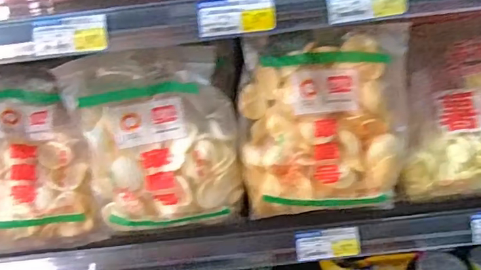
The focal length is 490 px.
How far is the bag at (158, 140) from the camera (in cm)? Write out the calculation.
Opposite edges: (131, 49), (184, 226)
Actual span ~ 21.8 cm
Span in pixels = sqrt((184 - 131)**2 + (226 - 49)**2) = 185 px
Distance from the camera = focal length * actual span / span in pixels = 490 * 21.8 / 185 = 57.7 cm
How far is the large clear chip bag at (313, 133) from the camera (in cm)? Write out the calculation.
Opposite edges: (325, 27), (325, 209)
Actual span ~ 20.9 cm
Span in pixels = 209 - 27 = 182 px
Distance from the camera = focal length * actual span / span in pixels = 490 * 20.9 / 182 = 56.3 cm
